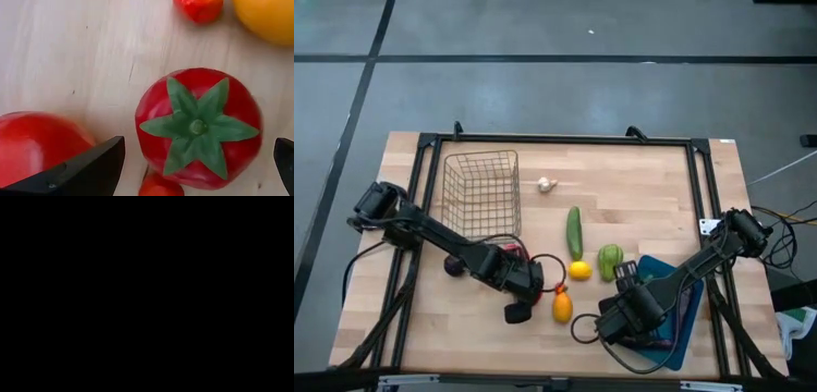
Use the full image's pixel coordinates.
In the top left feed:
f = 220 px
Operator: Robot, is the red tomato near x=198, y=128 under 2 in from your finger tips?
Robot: Yes
